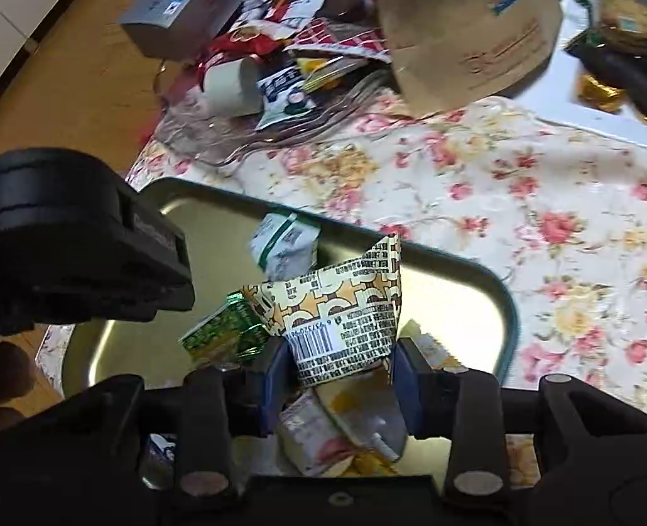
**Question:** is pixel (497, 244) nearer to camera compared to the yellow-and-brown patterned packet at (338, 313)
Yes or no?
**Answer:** No

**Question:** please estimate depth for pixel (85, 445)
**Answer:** Around 6.1 cm

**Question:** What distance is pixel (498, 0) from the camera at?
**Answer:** Around 26.4 cm

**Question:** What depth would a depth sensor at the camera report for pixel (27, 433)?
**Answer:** Around 6.2 cm

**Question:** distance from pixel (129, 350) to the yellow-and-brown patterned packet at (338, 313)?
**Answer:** Around 26.0 cm

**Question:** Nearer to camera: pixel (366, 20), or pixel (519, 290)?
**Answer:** Pixel (519, 290)

